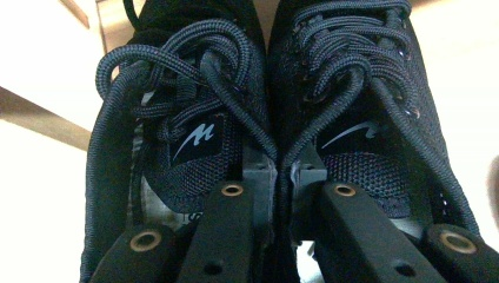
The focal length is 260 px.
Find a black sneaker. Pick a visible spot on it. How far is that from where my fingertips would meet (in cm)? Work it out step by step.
Where the fingertips would meet: at (271, 158), depth ≈ 11.4 cm
Black sneaker: at (184, 109), depth ≈ 9.6 cm
Ahead = object depth − fingertip depth = 9.6 − 11.4 = -1.8 cm
Right of the fingertips ≈ -3.4 cm
Down from the fingertips ≈ -2.0 cm
Straight-line distance = √(ahead² + right² + down²) = √((-1.8)² + (-3.4)² + (-2.0)²) = 4.3 cm
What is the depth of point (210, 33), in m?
0.096
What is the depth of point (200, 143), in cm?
9.4
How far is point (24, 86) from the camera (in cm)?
23.9
